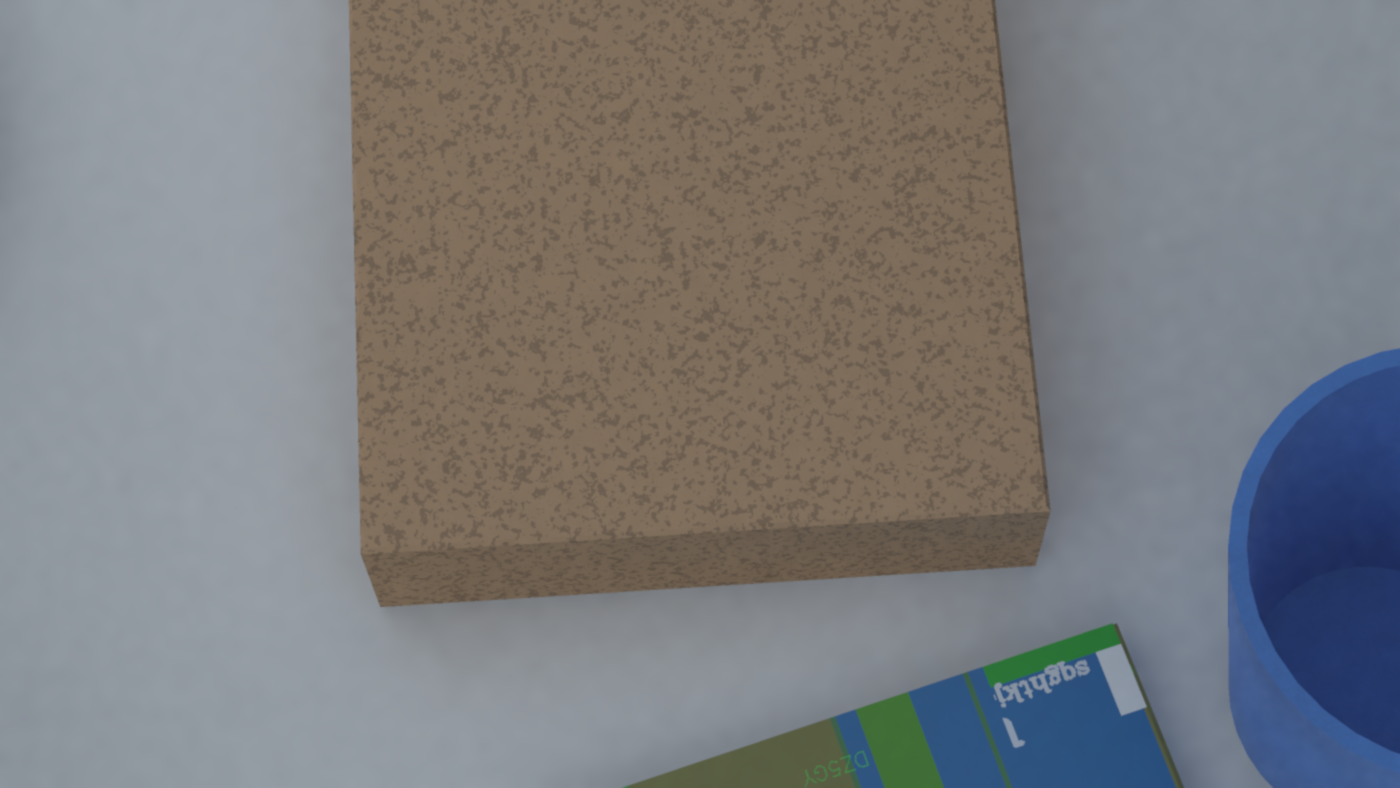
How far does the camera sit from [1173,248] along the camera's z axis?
1.989ft

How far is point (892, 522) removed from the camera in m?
0.553

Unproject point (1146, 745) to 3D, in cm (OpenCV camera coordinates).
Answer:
(8.1, 6.4, 55.9)

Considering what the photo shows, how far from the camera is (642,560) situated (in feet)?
1.852

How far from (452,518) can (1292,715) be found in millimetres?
153

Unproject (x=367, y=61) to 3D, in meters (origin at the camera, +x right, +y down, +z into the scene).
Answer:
(-0.063, -0.063, 0.587)

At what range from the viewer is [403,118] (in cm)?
58.3

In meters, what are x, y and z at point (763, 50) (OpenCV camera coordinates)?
(0.012, -0.065, 0.587)

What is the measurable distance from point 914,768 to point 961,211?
0.339 ft

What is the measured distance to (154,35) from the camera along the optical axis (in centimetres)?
62.7

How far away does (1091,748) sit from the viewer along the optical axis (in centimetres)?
55.9

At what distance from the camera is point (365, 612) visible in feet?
1.908

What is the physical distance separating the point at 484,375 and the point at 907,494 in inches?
3.16

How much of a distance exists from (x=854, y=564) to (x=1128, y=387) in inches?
2.63

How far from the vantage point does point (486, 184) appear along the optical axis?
0.577 meters

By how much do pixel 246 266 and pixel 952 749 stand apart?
16.9 centimetres

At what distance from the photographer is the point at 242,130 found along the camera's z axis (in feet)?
2.030

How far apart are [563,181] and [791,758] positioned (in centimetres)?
11.5
